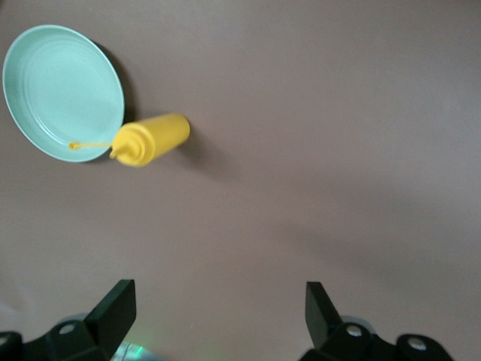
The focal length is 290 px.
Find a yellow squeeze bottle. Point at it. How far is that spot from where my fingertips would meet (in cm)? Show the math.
Where the fingertips would meet: at (223, 287), depth: about 16.4 cm
Yellow squeeze bottle: at (140, 141), depth: about 31.4 cm
Forward = object depth - fingertip depth = 31.4 - 16.4 = 15.0 cm
Right of the fingertips: about -9.9 cm
Down from the fingertips: about -10.4 cm
Distance = sqrt(forward^2 + right^2 + down^2) = sqrt(15.0^2 + (-9.9)^2 + (-10.4)^2) = 20.8 cm
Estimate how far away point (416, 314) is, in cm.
49.1
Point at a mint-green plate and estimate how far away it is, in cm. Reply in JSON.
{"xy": [62, 88], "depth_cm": 45.6}
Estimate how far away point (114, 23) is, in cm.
41.8
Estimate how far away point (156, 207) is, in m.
0.50
